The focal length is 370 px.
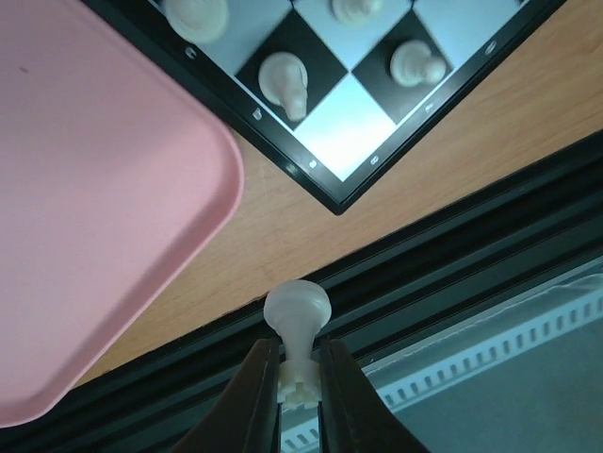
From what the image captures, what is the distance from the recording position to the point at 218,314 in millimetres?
212

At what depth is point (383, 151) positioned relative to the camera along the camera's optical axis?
0.534 ft

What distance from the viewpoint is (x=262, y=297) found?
21.2 cm

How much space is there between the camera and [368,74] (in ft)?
0.472

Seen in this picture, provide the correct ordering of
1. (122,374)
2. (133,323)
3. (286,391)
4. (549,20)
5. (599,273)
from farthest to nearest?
(599,273)
(122,374)
(133,323)
(549,20)
(286,391)

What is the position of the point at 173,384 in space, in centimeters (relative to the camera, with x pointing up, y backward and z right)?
(-10.1, -23.7, -8.0)

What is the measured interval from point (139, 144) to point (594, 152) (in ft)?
0.799

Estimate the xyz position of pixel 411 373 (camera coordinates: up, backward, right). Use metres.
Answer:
(-0.109, -0.276, 0.085)

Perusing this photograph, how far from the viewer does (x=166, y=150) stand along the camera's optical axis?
0.515ft

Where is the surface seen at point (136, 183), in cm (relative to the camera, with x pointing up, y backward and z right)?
(2.0, -16.2, -7.1)

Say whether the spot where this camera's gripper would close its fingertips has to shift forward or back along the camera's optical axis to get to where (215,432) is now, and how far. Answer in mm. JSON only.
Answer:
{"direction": "back", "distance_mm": 41}

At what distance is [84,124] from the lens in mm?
145

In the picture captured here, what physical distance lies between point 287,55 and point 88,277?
14.1 cm

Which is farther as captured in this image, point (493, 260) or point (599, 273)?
point (599, 273)

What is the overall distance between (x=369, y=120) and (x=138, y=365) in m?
0.195

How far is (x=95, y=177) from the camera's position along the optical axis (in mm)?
157

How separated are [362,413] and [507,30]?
15.8 centimetres

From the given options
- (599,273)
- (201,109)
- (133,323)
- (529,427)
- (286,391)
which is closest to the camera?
(286,391)

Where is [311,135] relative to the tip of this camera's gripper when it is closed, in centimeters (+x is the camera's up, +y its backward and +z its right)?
(7.3, -5.7, 0.5)

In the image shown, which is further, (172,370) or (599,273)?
(599,273)

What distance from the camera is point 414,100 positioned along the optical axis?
6.03 inches

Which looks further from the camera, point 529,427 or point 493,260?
point 529,427

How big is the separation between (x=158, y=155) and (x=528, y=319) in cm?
27.5

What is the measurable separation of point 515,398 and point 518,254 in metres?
0.173

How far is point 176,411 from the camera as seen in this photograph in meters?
0.251

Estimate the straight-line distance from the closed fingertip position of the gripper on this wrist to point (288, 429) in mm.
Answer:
229

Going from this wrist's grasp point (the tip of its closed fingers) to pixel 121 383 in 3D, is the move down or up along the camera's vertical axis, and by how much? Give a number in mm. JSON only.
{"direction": "down", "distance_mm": 62}
